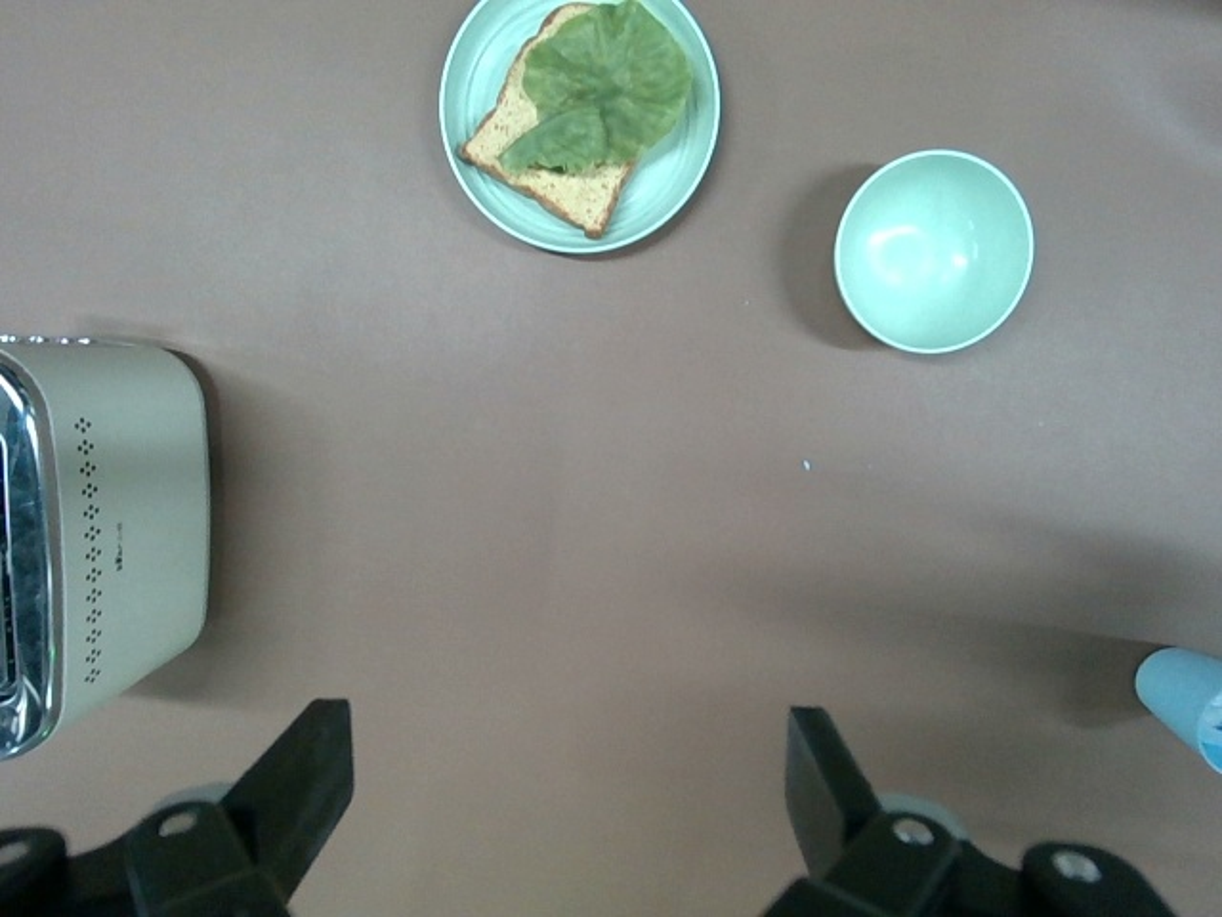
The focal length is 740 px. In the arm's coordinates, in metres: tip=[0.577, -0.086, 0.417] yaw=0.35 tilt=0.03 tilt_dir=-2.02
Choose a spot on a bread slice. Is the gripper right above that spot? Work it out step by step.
Bread slice: pixel (583, 199)
Going straight down, the gripper lands at: (614, 488)
Gap right in the image ~ -0.017 m
Gap up in the image ~ 0.214 m
Image right, in the arm's axes = (cos(yaw), sin(yaw)) = (cos(0.35), sin(0.35)) = (0.939, 0.343)
Image up, in the arm's axes = (-sin(yaw), cos(yaw)) = (-0.343, 0.939)
Move = gap right * image right + gap up * image up = -0.017 * (0.939, 0.343) + 0.214 * (-0.343, 0.939) = (-0.089, 0.195) m
New position = tip + move = (0.577, -0.086) + (-0.089, 0.195) = (0.488, 0.109) m
Length of the move = sqrt((-0.089)**2 + 0.195**2) = 0.214 m
Lined up (within 0.02 m)? 0.214 >= 0.02, so no
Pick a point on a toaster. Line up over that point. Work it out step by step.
Toaster: pixel (104, 425)
Going straight down, the gripper lands at: (614, 488)
Gap right in the image ~ -0.315 m
Gap up in the image ~ 0.063 m
Image right, in the arm's axes = (cos(yaw), sin(yaw)) = (cos(0.35), sin(0.35)) = (0.939, 0.343)
Image up, in the arm's axes = (-sin(yaw), cos(yaw)) = (-0.343, 0.939)
Move = gap right * image right + gap up * image up = -0.315 * (0.939, 0.343) + 0.063 * (-0.343, 0.939) = (-0.317, -0.049) m
New position = tip + move = (0.577, -0.086) + (-0.317, -0.049) = (0.260, -0.135) m
Length of the move = sqrt((-0.317)**2 + (-0.049)**2) = 0.321 m
Already lined up (within 0.02 m)? 0.321 >= 0.02, so no
